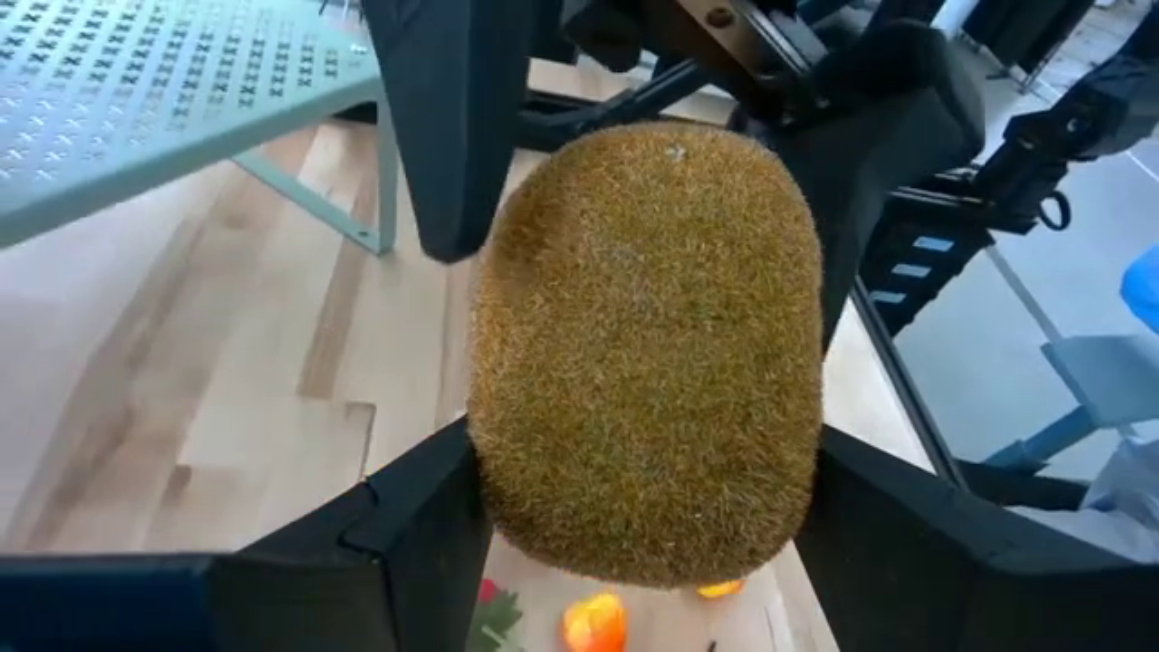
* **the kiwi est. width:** 49 mm
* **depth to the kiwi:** 77 mm
